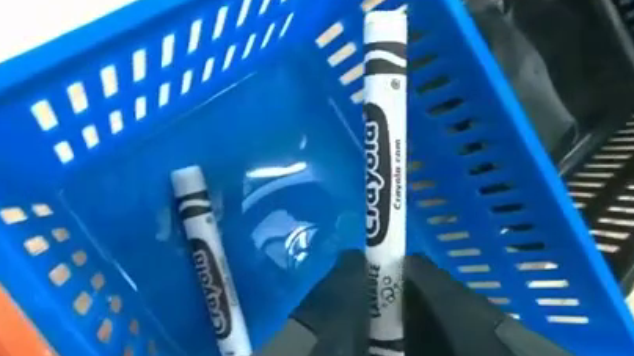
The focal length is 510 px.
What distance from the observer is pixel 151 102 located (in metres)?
0.132

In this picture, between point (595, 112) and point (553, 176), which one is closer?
point (553, 176)

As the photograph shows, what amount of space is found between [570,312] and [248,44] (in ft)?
0.406

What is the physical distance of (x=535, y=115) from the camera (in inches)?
8.23

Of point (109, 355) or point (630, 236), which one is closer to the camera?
point (109, 355)

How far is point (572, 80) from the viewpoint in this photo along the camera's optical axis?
0.720 feet

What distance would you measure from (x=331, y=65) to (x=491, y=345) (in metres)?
0.118

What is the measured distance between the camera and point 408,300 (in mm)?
90

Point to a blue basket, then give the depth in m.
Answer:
(71,108), 0.108 m

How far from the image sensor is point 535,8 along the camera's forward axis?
0.215m

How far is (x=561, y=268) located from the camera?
0.470 ft

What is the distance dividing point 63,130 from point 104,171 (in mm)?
27

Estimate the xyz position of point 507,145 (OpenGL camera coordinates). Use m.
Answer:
(0.051, 0.009, -0.133)

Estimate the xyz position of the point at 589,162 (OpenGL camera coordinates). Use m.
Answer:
(0.113, 0.007, -0.205)

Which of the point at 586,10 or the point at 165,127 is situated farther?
the point at 586,10

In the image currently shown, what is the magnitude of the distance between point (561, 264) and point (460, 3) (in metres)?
0.078

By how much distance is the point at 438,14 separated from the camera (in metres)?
0.127

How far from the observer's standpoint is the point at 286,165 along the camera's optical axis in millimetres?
162
